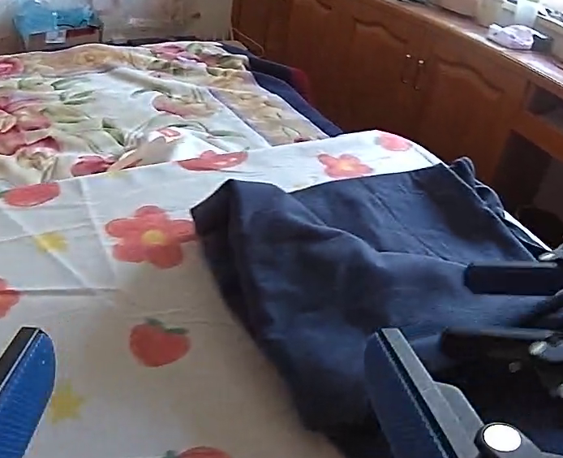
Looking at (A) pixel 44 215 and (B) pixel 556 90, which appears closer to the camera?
(A) pixel 44 215

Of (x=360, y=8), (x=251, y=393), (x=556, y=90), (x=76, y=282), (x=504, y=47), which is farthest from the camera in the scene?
(x=360, y=8)

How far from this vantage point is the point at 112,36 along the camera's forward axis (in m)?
1.913

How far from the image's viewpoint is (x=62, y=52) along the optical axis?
49.47 inches

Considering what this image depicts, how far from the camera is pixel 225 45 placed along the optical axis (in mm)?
1523

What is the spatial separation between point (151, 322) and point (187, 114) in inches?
35.30

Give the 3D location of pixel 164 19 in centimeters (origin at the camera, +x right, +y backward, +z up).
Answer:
(-49.9, -203.2, 92.4)

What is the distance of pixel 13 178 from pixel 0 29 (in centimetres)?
128.0

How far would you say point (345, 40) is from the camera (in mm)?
1716

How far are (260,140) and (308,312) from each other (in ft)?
2.665

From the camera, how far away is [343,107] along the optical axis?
1.824 metres

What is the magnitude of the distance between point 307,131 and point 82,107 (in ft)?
1.704

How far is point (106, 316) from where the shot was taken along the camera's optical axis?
10.98 inches

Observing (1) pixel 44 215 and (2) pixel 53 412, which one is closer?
(2) pixel 53 412

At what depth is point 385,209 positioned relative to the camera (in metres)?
0.408

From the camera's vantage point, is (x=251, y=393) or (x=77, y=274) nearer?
(x=251, y=393)

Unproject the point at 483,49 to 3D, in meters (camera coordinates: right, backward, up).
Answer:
(0.594, -1.294, 0.499)

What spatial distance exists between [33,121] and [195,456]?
953mm

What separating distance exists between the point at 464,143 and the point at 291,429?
1.361 meters

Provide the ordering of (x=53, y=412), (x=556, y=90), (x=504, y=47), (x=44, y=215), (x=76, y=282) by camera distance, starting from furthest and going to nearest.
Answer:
(x=504, y=47)
(x=556, y=90)
(x=44, y=215)
(x=76, y=282)
(x=53, y=412)

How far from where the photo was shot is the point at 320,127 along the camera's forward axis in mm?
1215

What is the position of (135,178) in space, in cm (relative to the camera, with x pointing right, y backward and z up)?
(-11.9, -39.8, 4.2)

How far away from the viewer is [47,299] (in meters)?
0.279
